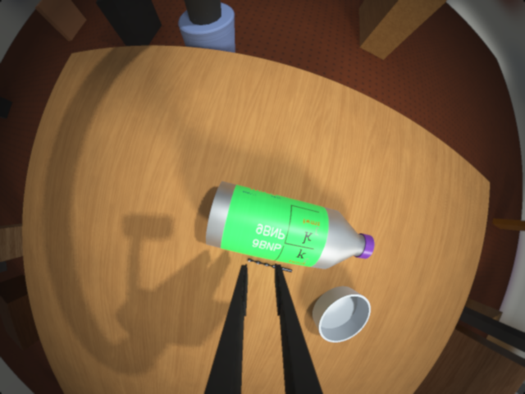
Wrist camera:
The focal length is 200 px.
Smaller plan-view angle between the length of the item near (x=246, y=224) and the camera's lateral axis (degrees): 14°
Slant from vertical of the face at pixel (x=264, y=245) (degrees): 64°
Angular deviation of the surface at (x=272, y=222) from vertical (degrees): 77°
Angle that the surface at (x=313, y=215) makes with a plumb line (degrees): 48°
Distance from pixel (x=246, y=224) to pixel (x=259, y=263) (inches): 3 inches
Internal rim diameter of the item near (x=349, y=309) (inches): 3 inches
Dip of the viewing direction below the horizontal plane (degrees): 85°
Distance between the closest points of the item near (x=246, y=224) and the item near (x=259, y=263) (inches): 1 inch
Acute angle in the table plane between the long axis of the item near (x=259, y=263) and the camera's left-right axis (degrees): 18°
